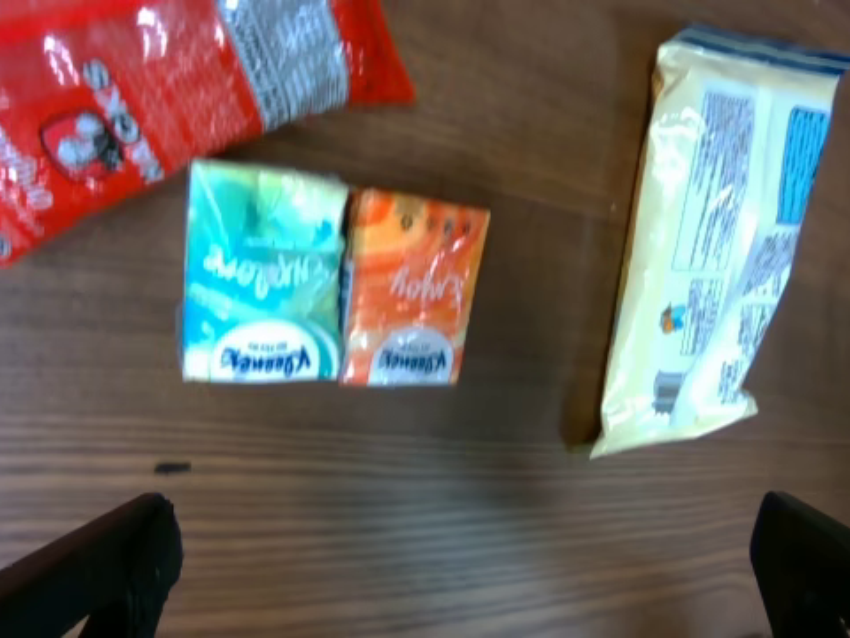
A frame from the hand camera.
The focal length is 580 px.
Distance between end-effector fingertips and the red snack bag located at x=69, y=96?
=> Looks like 14.6 centimeters.
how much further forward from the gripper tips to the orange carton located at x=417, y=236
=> About 13.5 centimeters.
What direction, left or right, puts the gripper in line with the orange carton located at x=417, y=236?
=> Left, no doubt.
